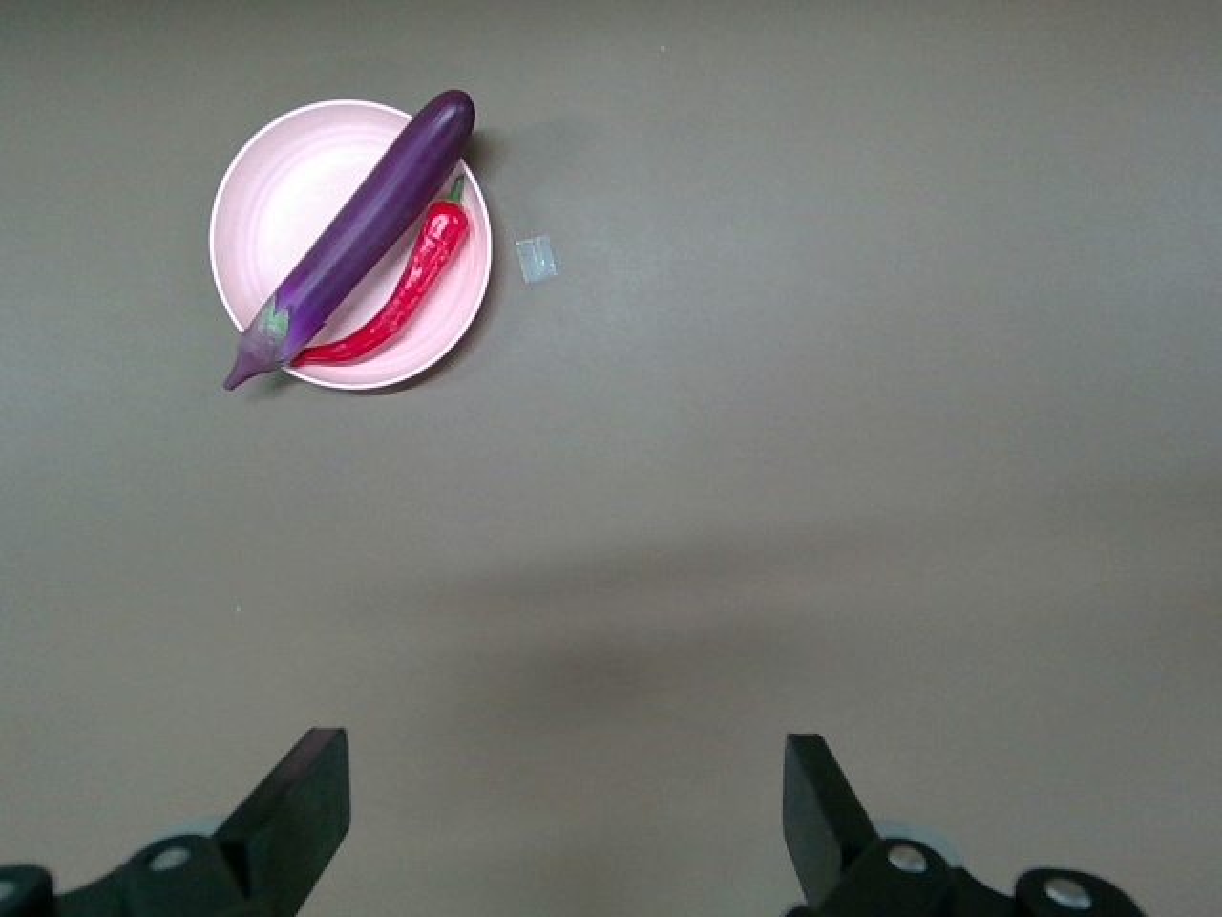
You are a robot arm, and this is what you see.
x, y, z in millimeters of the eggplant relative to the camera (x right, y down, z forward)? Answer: (-127, -202, 482)
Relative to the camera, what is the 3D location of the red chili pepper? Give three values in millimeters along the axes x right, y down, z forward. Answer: (-117, -168, 512)
